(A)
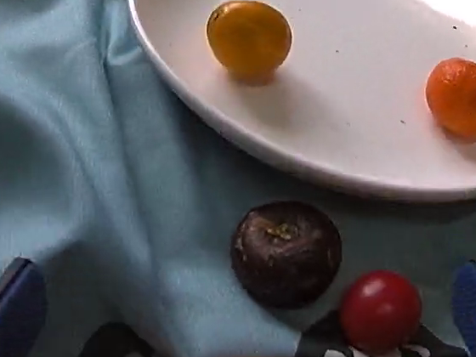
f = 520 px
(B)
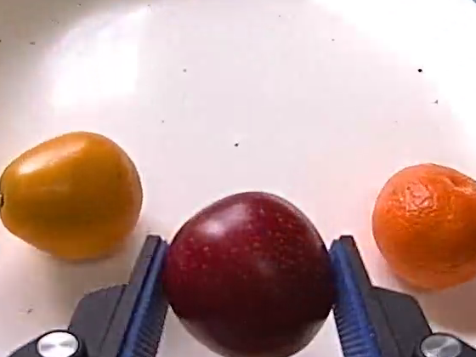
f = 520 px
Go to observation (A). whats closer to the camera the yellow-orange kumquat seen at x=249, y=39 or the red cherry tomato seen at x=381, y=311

the red cherry tomato

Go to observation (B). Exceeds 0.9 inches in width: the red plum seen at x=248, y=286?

yes

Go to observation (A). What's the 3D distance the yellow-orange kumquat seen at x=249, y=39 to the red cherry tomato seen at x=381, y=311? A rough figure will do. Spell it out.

five inches

